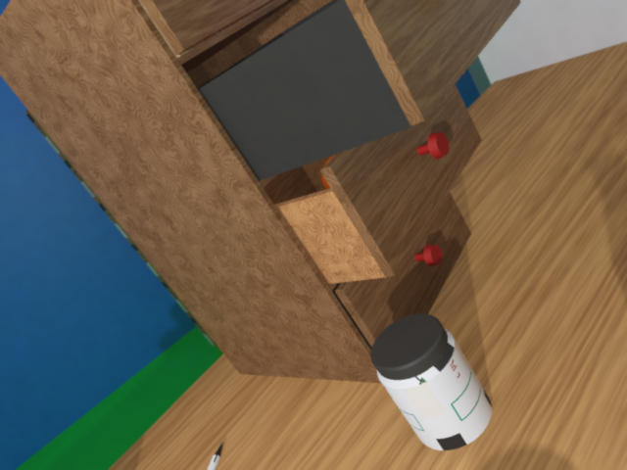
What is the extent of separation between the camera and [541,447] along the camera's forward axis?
16.95 inches

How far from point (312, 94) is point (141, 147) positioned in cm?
23.4

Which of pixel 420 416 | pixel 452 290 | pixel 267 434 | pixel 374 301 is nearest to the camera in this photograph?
pixel 420 416

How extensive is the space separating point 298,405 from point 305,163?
0.330 meters

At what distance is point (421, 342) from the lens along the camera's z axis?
17.71 inches

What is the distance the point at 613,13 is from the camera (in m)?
1.047

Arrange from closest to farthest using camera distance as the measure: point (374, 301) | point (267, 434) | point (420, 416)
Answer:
point (420, 416) < point (374, 301) < point (267, 434)

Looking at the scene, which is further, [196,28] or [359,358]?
[359,358]

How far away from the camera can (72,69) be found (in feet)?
1.775

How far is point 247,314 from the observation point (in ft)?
2.194

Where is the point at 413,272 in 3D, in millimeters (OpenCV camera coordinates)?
(122, 46, 642)

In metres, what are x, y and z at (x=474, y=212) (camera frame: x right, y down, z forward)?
(0.248, -0.034, 0.816)

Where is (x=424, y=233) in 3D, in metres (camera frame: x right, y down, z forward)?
(0.141, -0.002, 0.670)

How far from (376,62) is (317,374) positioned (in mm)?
423

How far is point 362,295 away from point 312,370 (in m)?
0.156

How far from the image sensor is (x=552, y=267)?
610mm

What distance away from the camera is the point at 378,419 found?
1.829 ft

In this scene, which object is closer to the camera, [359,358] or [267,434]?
[359,358]

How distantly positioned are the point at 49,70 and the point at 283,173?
0.345 metres

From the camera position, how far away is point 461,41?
43.5 centimetres

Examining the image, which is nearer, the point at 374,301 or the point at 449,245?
the point at 374,301

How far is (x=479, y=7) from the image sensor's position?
1.536ft

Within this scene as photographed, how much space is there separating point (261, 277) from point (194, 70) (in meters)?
0.392
